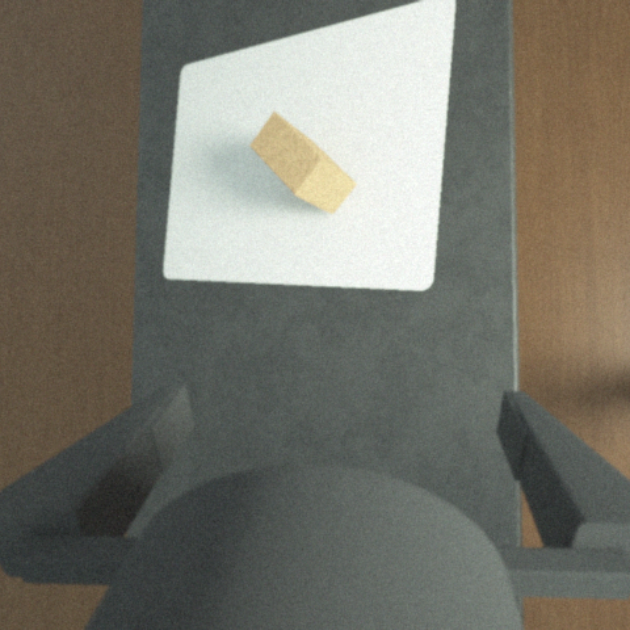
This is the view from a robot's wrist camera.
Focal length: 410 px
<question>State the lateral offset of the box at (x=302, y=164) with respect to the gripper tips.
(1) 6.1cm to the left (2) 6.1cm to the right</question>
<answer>(1)</answer>
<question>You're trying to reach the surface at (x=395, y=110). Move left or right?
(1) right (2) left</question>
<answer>(1)</answer>
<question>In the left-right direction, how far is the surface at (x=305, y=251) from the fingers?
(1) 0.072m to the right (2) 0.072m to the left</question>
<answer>(2)</answer>
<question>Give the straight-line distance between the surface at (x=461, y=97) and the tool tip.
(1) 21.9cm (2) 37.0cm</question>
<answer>(2)</answer>
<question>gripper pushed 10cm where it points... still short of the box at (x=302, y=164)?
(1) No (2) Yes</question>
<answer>(2)</answer>
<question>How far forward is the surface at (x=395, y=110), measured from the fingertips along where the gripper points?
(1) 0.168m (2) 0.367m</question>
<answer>(2)</answer>
